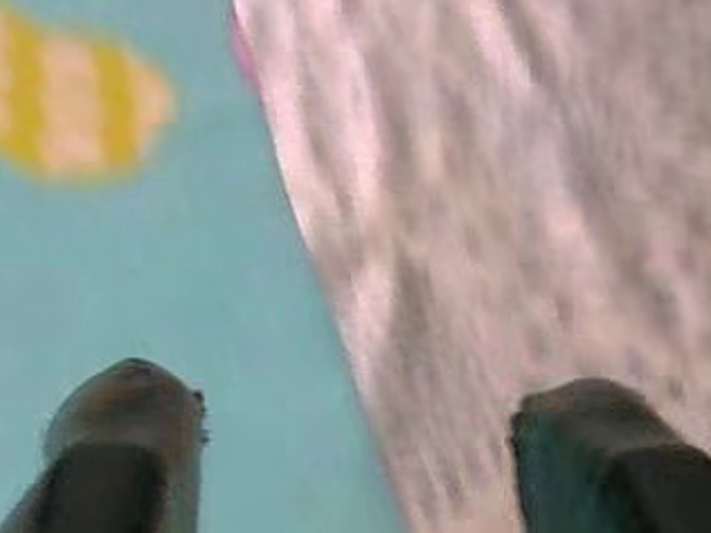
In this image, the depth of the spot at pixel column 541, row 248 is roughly 298 millimeters.
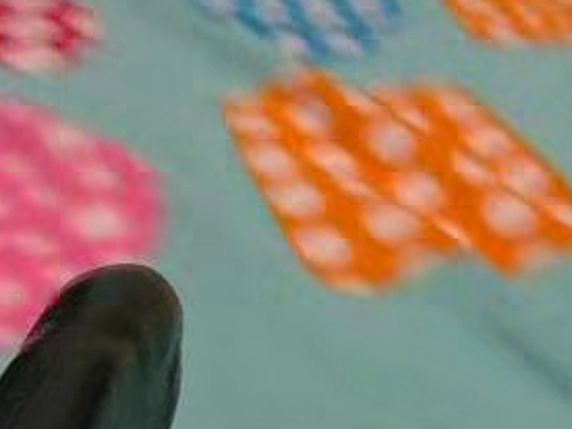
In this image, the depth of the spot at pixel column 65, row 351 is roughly 78 millimeters.
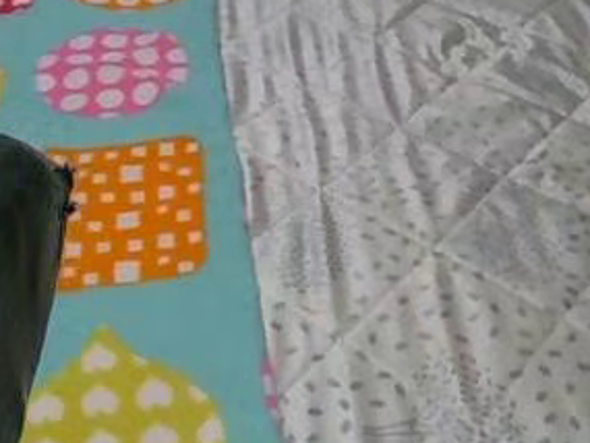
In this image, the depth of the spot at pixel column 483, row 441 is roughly 487 millimeters.
